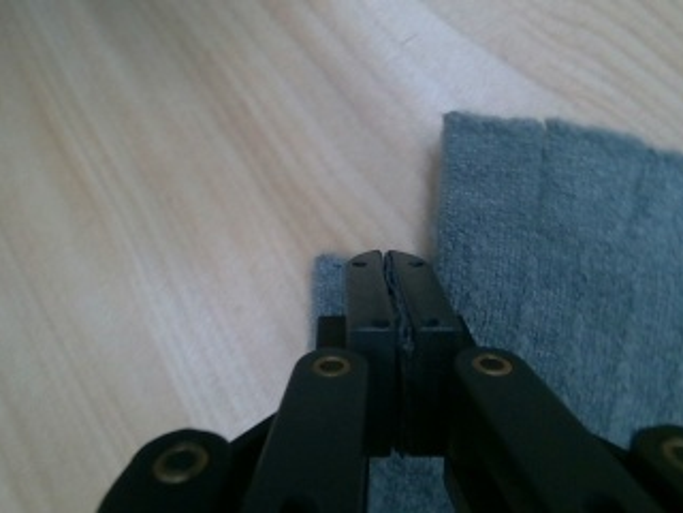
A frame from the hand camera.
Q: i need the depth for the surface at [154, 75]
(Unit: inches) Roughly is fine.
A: 5in
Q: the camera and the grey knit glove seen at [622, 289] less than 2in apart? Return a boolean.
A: False
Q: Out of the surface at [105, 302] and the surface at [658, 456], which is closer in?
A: The surface at [658, 456]
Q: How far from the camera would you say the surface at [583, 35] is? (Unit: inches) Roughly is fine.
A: 5in
